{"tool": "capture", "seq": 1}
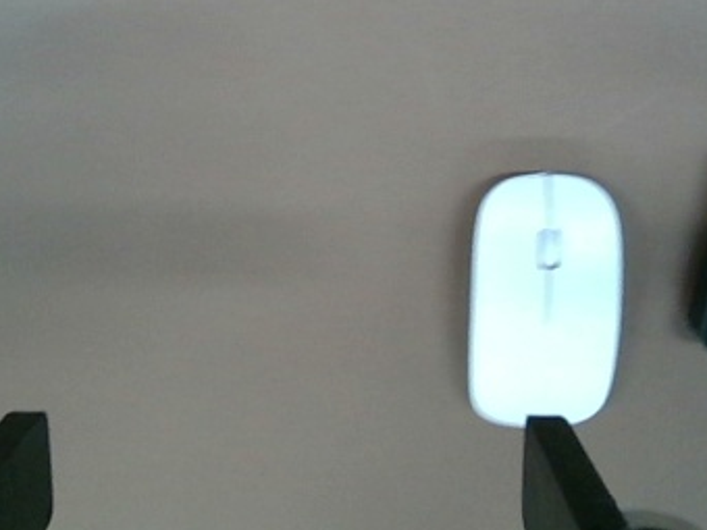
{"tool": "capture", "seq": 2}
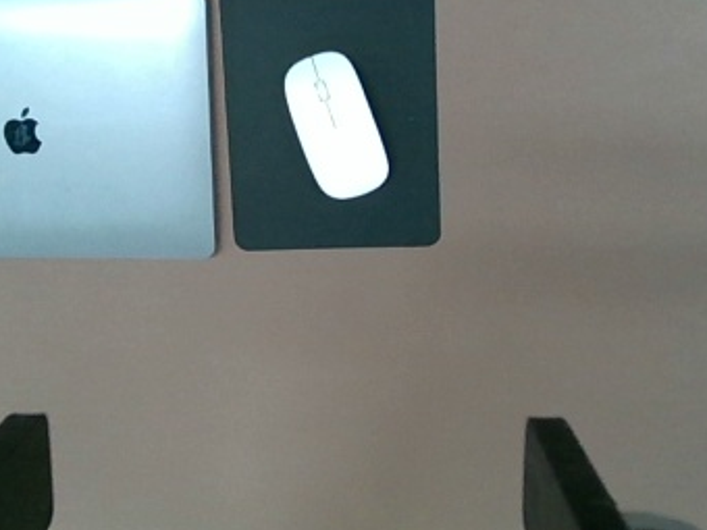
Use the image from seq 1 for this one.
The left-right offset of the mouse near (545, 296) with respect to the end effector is 9.1 centimetres to the right.
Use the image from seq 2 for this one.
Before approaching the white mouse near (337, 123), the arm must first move 1.0 centimetres to the right and 4.7 centimetres up.
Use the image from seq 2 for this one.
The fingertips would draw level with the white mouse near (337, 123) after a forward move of 44.2 centimetres.
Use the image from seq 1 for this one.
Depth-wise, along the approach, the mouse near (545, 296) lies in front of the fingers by 15.0 centimetres.
